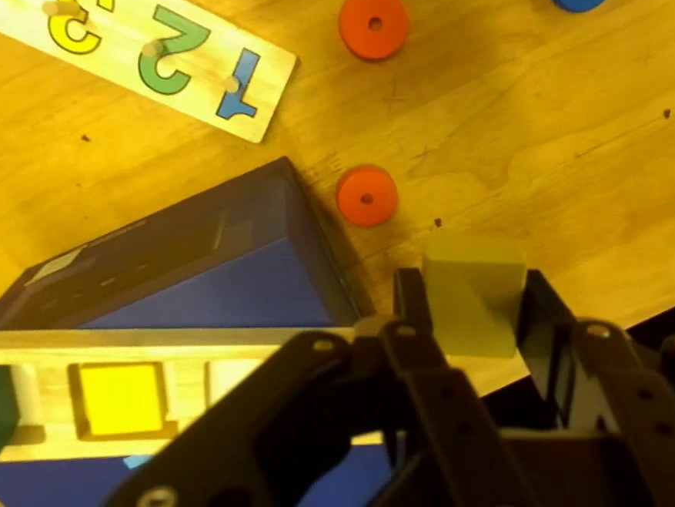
Let's figure out how wide the yellow square block at pixel <121, 394> is. In m, please. Answer: 0.030
What is the direct line distance between the wooden board at pixel <207, 359> and the yellow square block at pixel <121, 394> (m)? Answer: 0.037
How far is the yellow square block at pixel <121, 394> from where the picture was taken (m)? Answer: 0.225
